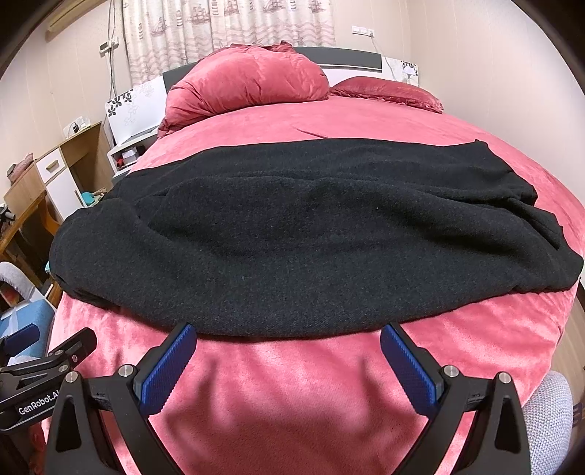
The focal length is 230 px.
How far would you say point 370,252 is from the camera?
0.644 feet

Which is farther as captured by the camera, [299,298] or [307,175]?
[307,175]

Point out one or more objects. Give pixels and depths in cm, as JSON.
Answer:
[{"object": "pink bed", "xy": [292, 383], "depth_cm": 13.2}]

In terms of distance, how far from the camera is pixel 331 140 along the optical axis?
0.38m

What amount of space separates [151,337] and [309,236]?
169mm

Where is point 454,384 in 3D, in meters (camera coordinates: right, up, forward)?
(0.061, -0.048, 0.056)

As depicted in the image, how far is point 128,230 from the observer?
0.20 metres

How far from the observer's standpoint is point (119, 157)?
4.117ft

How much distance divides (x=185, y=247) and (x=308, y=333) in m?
0.14

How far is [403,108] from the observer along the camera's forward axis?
2.734 ft

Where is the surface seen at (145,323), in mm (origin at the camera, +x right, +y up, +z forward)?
(-126, -59, 160)

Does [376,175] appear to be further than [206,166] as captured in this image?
No

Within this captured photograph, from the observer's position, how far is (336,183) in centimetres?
21.3

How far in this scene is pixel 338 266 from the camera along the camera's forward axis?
0.622 feet

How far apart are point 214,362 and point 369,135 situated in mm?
528

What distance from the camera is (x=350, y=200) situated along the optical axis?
8.36 inches

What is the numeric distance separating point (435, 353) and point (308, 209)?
0.17 m

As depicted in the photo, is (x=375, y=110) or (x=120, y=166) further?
(x=120, y=166)
